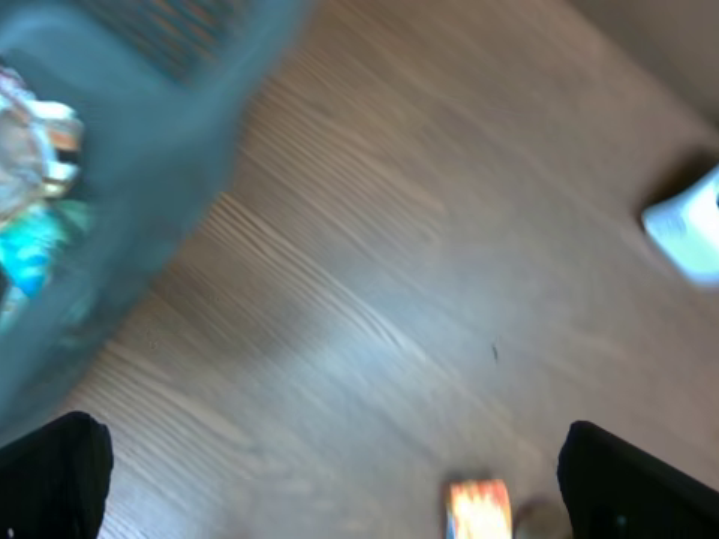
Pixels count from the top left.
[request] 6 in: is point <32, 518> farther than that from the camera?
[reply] no
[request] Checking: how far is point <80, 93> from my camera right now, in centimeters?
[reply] 39.6 cm or so.
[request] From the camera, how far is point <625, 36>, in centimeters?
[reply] The camera is 51.7 cm from point <625, 36>.
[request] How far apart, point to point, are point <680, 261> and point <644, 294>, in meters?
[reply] About 0.047 m.
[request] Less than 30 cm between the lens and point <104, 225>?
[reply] no
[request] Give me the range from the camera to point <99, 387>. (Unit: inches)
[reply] Roughly 16.3 in.
